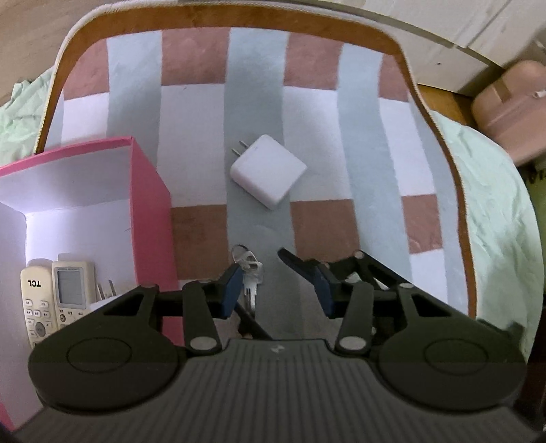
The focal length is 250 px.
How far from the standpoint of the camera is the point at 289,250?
0.800 feet

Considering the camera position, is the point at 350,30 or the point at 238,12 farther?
the point at 350,30

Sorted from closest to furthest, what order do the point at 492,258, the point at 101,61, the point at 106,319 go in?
the point at 106,319, the point at 101,61, the point at 492,258

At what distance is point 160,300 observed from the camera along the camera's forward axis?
8.4 centimetres

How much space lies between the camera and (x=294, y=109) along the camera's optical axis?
0.276 m

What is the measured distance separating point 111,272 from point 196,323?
7.59 inches

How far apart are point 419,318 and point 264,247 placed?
184mm

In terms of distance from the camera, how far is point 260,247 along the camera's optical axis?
0.241 meters

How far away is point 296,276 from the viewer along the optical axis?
0.239 m

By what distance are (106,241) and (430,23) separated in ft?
1.475

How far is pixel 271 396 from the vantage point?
44mm

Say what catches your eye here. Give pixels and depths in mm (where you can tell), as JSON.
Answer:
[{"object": "white charger", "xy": [268, 176], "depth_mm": 233}, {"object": "pink bag", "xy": [508, 106]}, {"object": "pink box", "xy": [150, 211], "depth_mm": 162}, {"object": "keys", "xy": [249, 269], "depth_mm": 231}]

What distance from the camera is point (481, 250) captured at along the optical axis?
0.279m

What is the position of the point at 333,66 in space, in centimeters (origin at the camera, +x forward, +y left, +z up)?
(26.9, -7.0, 17.7)

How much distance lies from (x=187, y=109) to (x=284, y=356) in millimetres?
260

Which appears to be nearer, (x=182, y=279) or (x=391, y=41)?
(x=182, y=279)

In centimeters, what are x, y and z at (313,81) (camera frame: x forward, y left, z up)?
(27.4, -4.4, 15.5)

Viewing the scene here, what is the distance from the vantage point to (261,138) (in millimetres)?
241
